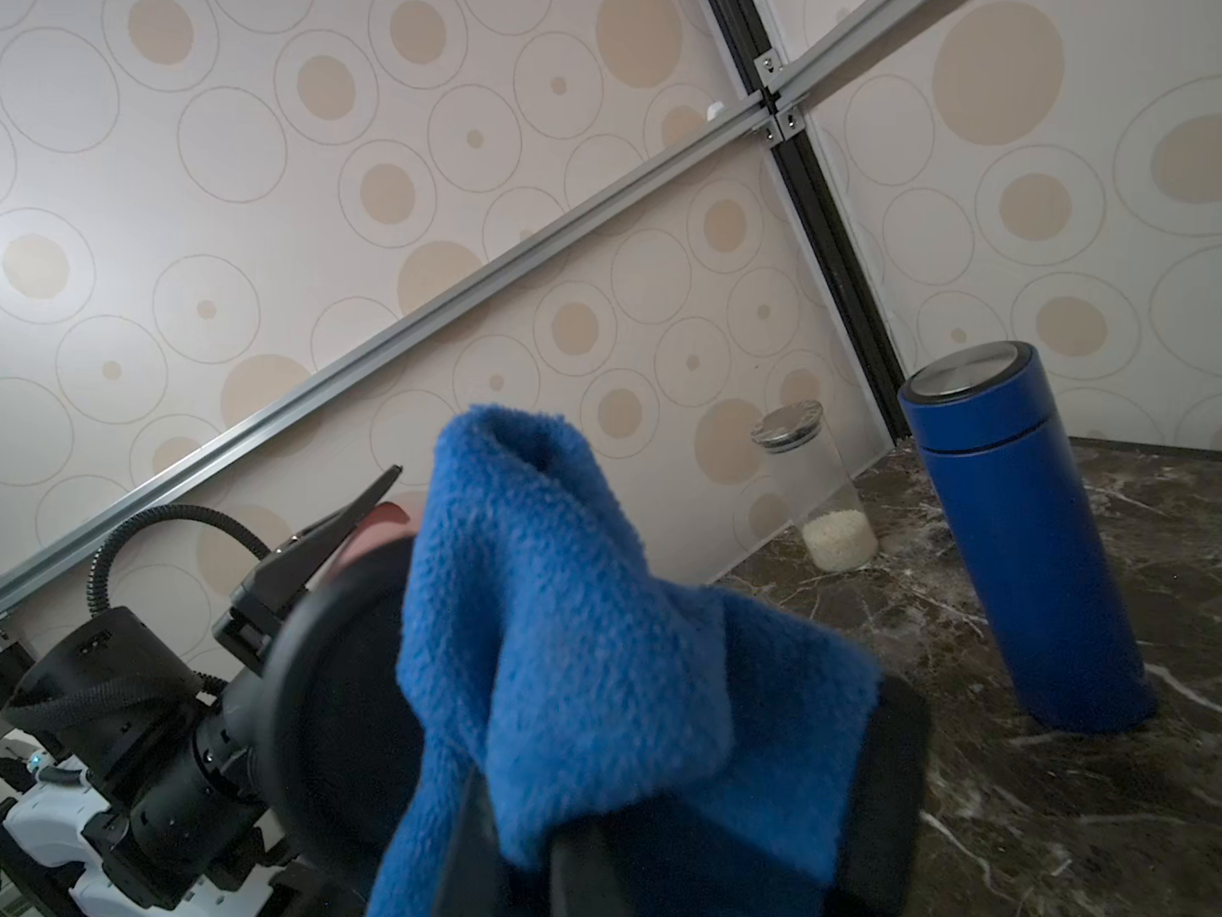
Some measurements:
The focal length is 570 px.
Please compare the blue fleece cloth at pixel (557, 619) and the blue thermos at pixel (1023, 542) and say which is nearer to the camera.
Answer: Should be the blue fleece cloth.
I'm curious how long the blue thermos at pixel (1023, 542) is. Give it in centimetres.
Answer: Looks like 22.9 cm.
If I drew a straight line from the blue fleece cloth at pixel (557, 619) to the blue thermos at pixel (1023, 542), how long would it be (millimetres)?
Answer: It comes to 351 mm.
